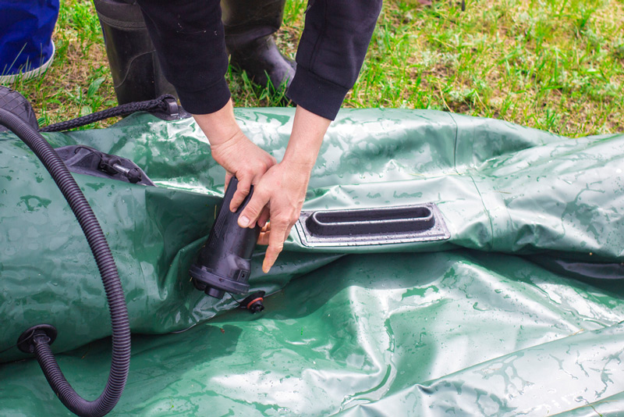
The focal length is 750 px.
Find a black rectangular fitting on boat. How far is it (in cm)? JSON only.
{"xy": [372, 226], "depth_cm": 123.6}
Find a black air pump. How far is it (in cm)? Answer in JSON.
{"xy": [226, 252], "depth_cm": 111.6}
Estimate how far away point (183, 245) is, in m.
1.167
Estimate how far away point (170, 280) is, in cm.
112.2
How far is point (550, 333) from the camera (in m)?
1.161
